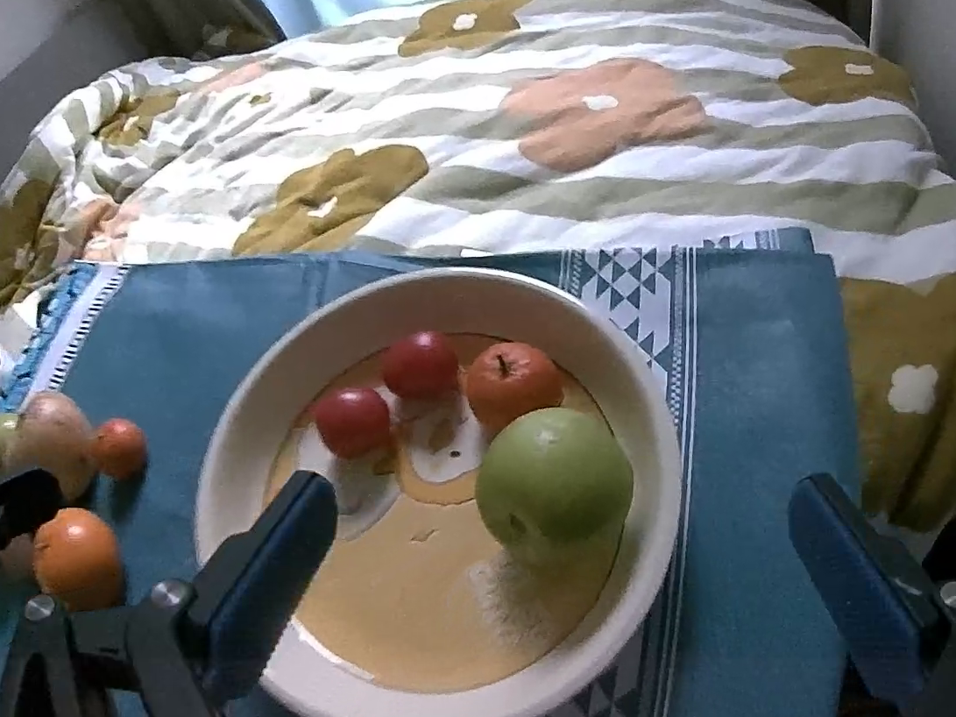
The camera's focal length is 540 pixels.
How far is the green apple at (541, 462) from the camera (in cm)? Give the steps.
True span ≈ 4.7 cm
Endpoints: (519, 417), (583, 546)
Span in the image = √((583 - 519)² + (546 - 417)²) = 144 px
Distance = focal length × true span / span in the image = 540 × 4.7 / 144 = 17.6 cm
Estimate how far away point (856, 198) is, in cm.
52.4
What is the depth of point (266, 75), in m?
0.97
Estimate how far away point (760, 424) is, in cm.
21.0
